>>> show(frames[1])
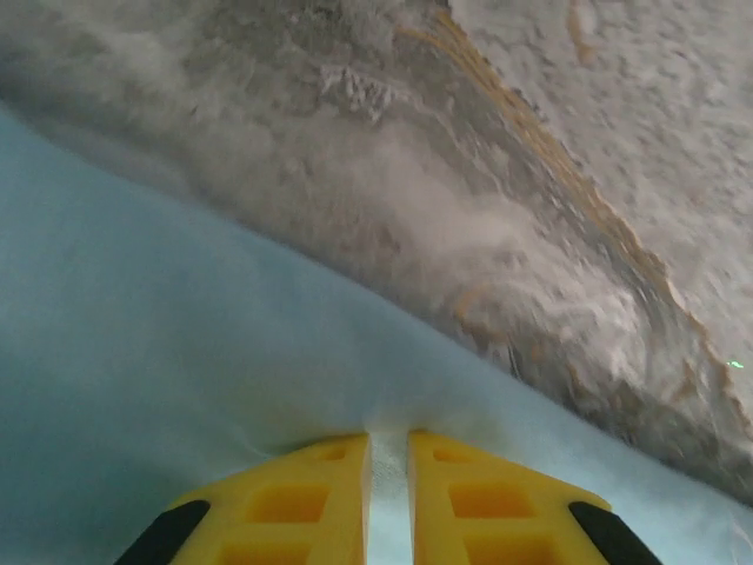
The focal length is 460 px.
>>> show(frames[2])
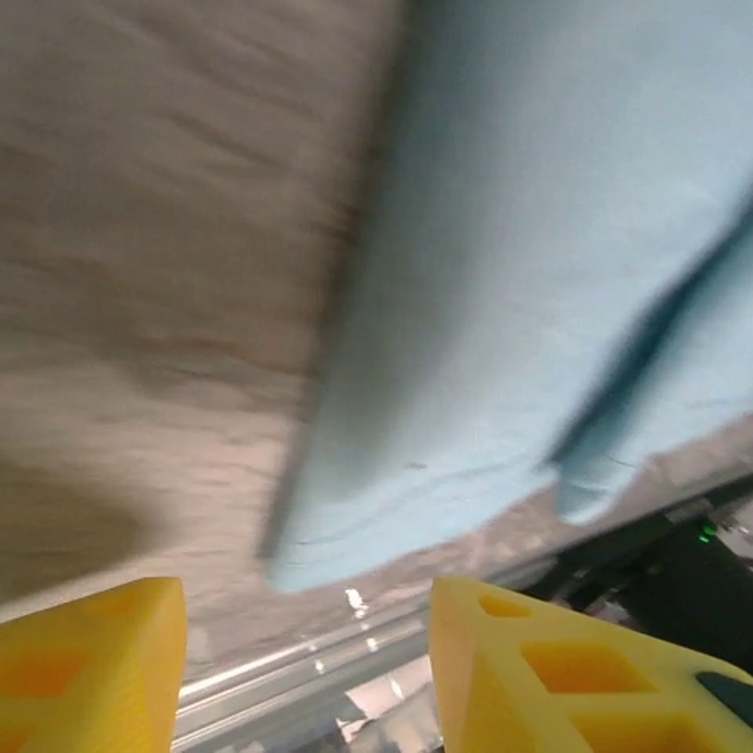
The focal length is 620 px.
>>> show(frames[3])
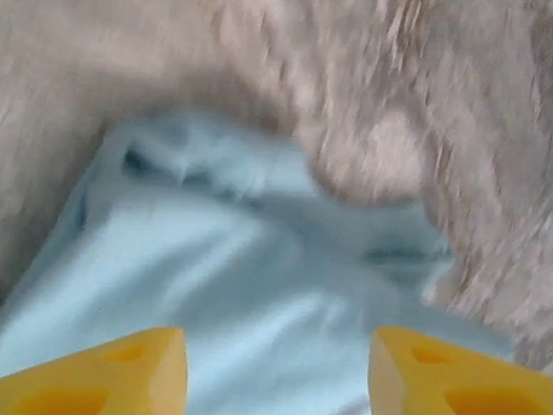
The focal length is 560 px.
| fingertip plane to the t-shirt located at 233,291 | 0.07 metres |
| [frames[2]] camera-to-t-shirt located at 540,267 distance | 0.08 metres |
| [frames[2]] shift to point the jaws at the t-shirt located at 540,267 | right by 0.03 metres and up by 0.05 metres |
